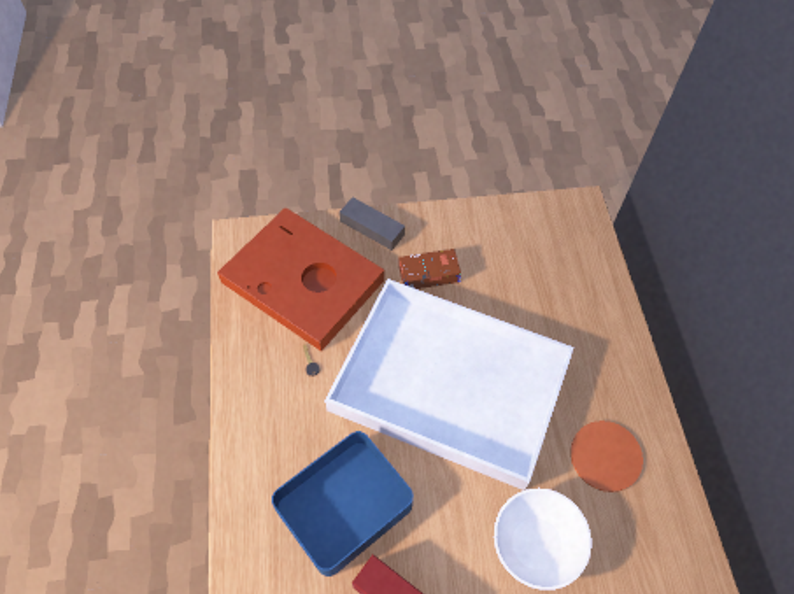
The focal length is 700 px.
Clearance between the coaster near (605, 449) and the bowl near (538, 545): 5.4 centimeters
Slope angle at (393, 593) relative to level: 0 degrees
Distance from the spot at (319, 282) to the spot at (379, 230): 12.0 centimeters
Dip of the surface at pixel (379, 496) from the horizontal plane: 0 degrees
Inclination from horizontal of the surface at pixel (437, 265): 0 degrees
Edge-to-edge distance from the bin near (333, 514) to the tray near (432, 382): 2.1 centimeters
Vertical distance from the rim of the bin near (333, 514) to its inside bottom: 3.8 centimeters
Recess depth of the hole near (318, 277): 1.5 centimeters
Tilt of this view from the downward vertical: 31 degrees
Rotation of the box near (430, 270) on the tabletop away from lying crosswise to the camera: 11 degrees
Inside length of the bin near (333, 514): 13.2 centimeters
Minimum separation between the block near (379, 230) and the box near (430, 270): 3.0 centimeters
